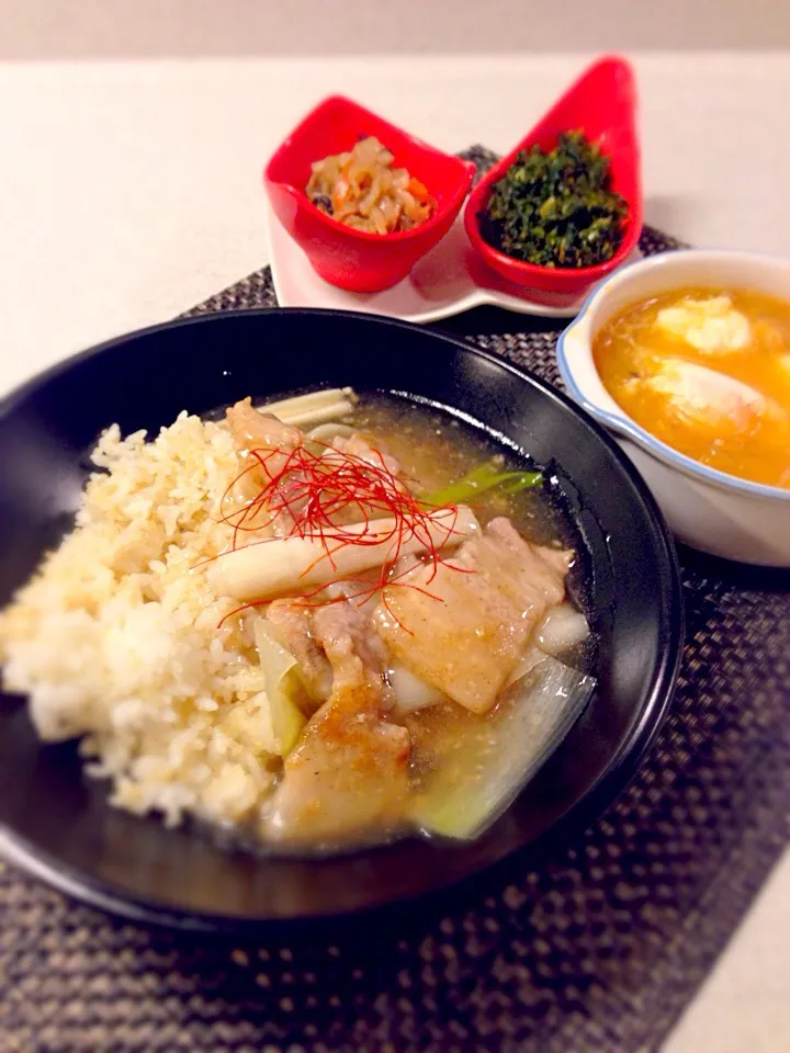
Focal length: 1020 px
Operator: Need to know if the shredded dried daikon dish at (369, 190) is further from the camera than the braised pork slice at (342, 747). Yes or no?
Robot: yes
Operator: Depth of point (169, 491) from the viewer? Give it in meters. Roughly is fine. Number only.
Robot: 0.33
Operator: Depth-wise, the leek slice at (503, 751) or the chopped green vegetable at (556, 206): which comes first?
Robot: leek slice
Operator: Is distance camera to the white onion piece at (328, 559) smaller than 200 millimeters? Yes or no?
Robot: no
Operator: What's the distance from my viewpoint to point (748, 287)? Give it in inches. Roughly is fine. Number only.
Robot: 14
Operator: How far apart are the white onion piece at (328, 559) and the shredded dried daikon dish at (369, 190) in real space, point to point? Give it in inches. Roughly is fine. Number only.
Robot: 7
